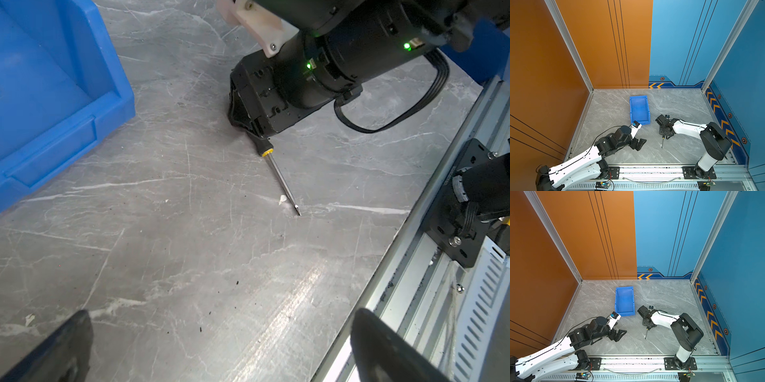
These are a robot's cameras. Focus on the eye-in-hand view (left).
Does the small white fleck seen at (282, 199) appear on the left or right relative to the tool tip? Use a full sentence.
Compared with the jaws, the small white fleck seen at (282, 199) is off to the right.
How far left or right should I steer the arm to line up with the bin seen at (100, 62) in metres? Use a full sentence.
Seen from the wrist camera, the bin seen at (100, 62) is offset from the fingertips by 0.098 m left.
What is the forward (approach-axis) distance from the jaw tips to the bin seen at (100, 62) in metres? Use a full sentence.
The remaining forward travel before the fingers are even with the bin seen at (100, 62) is 0.170 m.
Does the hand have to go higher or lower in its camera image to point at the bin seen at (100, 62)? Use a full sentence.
Going by the hand-eye camera, the hand must shift toward the bin seen at (100, 62) up.
